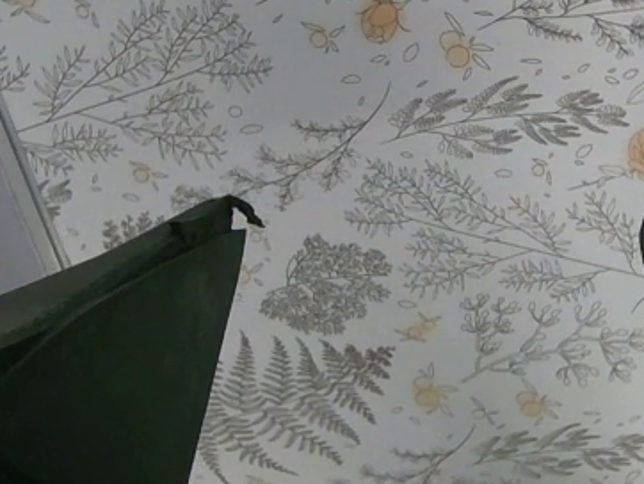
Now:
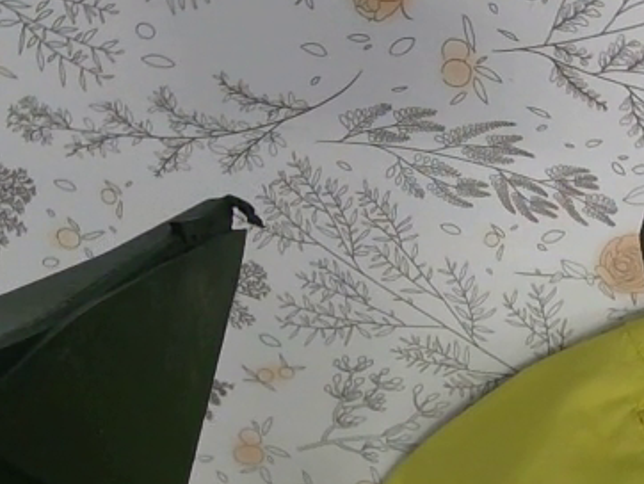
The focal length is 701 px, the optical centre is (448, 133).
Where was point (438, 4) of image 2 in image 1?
[424, 12]
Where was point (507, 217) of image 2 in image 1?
[543, 149]
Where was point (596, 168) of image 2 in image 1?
[594, 86]
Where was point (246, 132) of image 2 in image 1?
[329, 156]
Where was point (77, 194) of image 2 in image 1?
hidden
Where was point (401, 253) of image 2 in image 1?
[474, 205]
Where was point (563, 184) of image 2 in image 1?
[574, 108]
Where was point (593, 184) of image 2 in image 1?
[597, 99]
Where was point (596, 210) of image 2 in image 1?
[609, 118]
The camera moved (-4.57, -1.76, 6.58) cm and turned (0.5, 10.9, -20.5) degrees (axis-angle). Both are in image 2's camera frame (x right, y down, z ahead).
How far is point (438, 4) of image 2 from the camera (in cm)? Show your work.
Match in image 1: (424, 12)
Lens distortion: small
Without the rotation = (424, 12) rotated by (-0.5, -10.9, 20.5) degrees = (335, -9)
Parallax in x = 335 − 438 = -103 px
Pixels from centre = 335 − 448 = -113 px
Depth = (focal length × move right − pixels from centre × move ahead) ÷ parallax = (701 × (-4.57) − (-113) × 6.58) ÷ (-103) = (-3203.57 − (-743.54)) ÷ (-103) = -2460.03 ÷ (-103) = 23.9 cm
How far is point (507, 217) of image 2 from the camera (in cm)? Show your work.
Match in image 1: (543, 149)
Lens distortion: small
Without the rotation = (543, 149) rotated by (-0.5, -10.9, 20.5) degrees = (399, 163)
Parallax in x = 399 − 507 = -108 px
Pixels from centre = 399 − 448 = -49 px
Depth = (focal length × move right − pixels from centre × move ahead) ÷ parallax = (701 × (-4.57) − (-49) × 6.58) ÷ (-108) = (-3203.57 − (-322.42)) ÷ (-108) = -2881.15 ÷ (-108) = 26.7 cm
